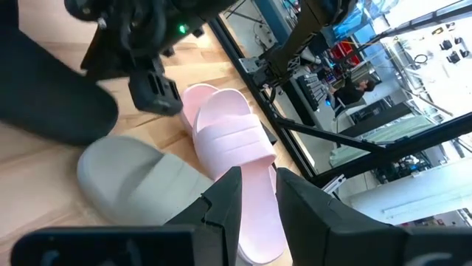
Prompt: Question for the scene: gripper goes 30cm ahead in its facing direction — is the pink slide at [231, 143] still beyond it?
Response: no

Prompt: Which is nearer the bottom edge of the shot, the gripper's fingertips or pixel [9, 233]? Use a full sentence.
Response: Pixel [9, 233] is nearer the bottom of the shot than the gripper's fingertips.

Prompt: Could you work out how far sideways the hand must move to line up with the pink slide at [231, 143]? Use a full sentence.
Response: Lining my fingers up with the pink slide at [231, 143] takes a sideways move of 19mm to the left.

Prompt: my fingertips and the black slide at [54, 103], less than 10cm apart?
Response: no

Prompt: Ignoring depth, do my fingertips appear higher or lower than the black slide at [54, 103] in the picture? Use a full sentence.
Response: The fingertips are lower in the picture.

